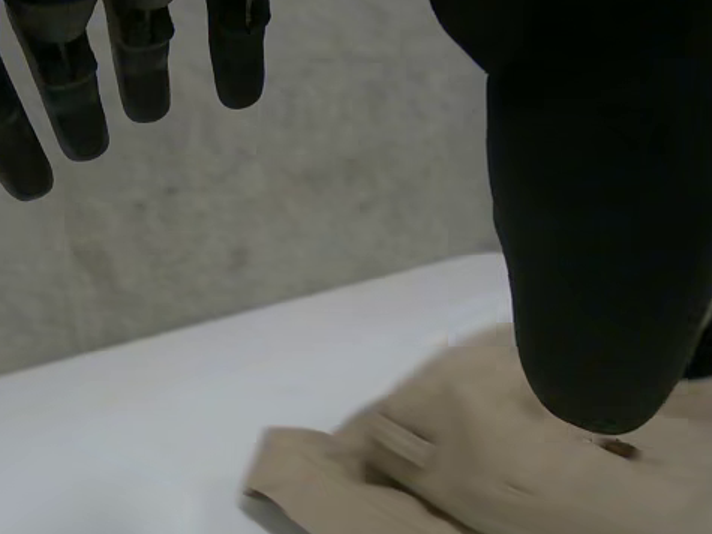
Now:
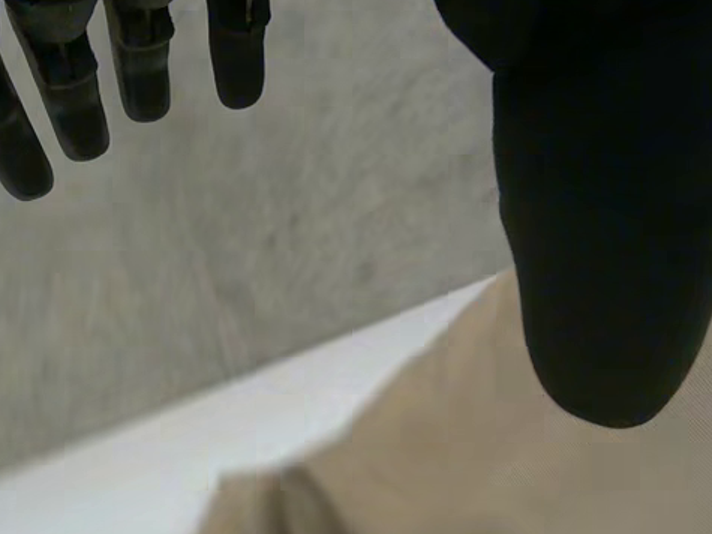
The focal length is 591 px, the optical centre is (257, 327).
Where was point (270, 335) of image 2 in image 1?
[128, 310]
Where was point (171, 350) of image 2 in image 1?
[14, 311]
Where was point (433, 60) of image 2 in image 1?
[334, 56]
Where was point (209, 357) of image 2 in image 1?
[56, 325]
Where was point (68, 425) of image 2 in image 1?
out of view
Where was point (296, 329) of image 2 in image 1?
[157, 307]
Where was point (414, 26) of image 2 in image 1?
[320, 16]
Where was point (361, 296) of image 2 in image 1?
[230, 282]
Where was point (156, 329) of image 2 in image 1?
out of view
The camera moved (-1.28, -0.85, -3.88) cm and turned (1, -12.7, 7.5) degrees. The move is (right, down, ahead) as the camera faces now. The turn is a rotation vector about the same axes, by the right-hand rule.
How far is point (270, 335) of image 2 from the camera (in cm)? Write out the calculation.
In image 1: (128, 310)
Lens distortion: small
With the camera's turn undone = (128, 310) rotated by (-1, 12.7, -7.5) degrees = (260, 329)
Disparity in x = 260 - 270 = -10 px
Pixels from centre = 260 - 257 = 3 px
Depth = (focal length · move right - pixels from centre · move ahead) / disparity = (591 · (-1.28) - 3 · (-3.88)) / (-10) = (-756.48 - (-11.64)) / (-10) = -744.84 / (-10) = 74.5 cm
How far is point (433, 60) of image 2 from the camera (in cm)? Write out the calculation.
In image 1: (334, 56)
Lens distortion: small
With the camera's turn undone = (334, 56) rotated by (-1, 12.7, -7.5) degrees = (434, 39)
Disparity in y = 39 - 60 = -21 px
Pixels from centre = 39 - 327 = -288 px
Depth = (focal length · move down - pixels from centre · move ahead) / disparity = (591 · (-0.85) - (-288) · (-3.88)) / (-21) = (-502.35 - 1117.44) / (-21) = -1619.79 / (-21) = 77.1 cm
